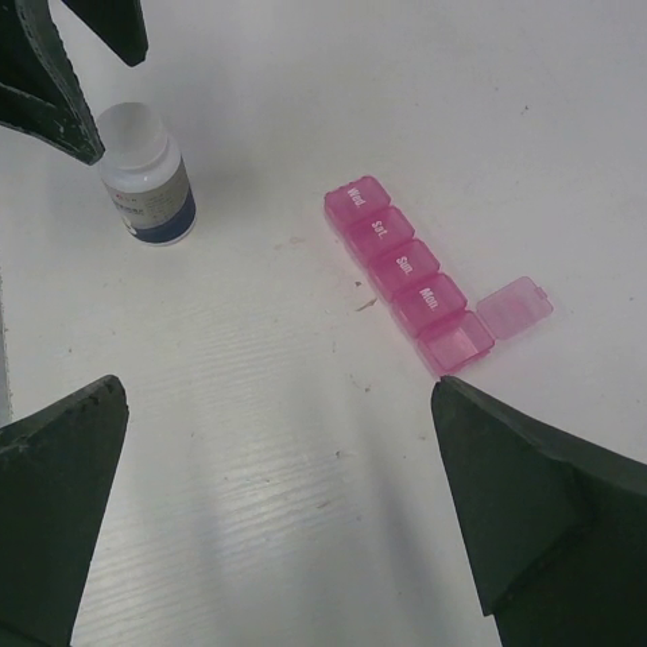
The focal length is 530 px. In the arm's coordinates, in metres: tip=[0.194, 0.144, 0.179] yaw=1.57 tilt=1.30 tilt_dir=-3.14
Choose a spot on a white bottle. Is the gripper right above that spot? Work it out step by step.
White bottle: at (143, 174)
Where the gripper would land: (287, 474)
Offset right in the image ~ -0.082 m
Offset up in the image ~ 0.157 m
Image right, in the arm's axes = (cos(yaw), sin(yaw)) = (cos(1.57), sin(1.57)) = (0.001, 1.000)
Image up, in the arm's axes = (-sin(yaw), cos(yaw)) = (-1.000, 0.001)
Move = offset right * image right + offset up * image up = -0.082 * (0.001, 1.000) + 0.157 * (-1.000, 0.001) = (-0.157, -0.082) m
Target = tip + move = (0.194, 0.144) + (-0.157, -0.082) = (0.037, 0.062) m
Length of the move = sqrt((-0.157)**2 + (-0.082)**2) = 0.177 m
Lined up (within 0.02 m)? 0.177 >= 0.02, so no
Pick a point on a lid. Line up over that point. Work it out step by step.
Lid: at (520, 303)
Where the gripper would land: (287, 474)
Offset right in the image ~ 0.140 m
Offset up in the image ~ 0.095 m
Image right, in the arm's axes = (cos(yaw), sin(yaw)) = (cos(1.57), sin(1.57)) = (0.001, 1.000)
Image up, in the arm's axes = (-sin(yaw), cos(yaw)) = (-1.000, 0.001)
Move = offset right * image right + offset up * image up = 0.140 * (0.001, 1.000) + 0.095 * (-1.000, 0.001) = (-0.095, 0.140) m
Target = tip + move = (0.194, 0.144) + (-0.095, 0.140) = (0.099, 0.284) m
Length of the move = sqrt((-0.095)**2 + 0.140**2) = 0.169 m
Lined up before the move (within 0.02 m)? 0.169 >= 0.02, so no
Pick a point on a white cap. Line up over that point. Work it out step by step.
White cap: at (135, 135)
Where the gripper would land: (287, 474)
Offset right in the image ~ -0.083 m
Offset up in the image ~ 0.170 m
Image right, in the arm's axes = (cos(yaw), sin(yaw)) = (cos(1.57), sin(1.57)) = (0.001, 1.000)
Image up, in the arm's axes = (-sin(yaw), cos(yaw)) = (-1.000, 0.001)
Move = offset right * image right + offset up * image up = -0.083 * (0.001, 1.000) + 0.170 * (-1.000, 0.001) = (-0.170, -0.083) m
Target = tip + move = (0.194, 0.144) + (-0.170, -0.083) = (0.024, 0.061) m
Length of the move = sqrt((-0.170)**2 + (-0.083)**2) = 0.189 m
Lined up before the move (within 0.02 m)? 0.189 >= 0.02, so no
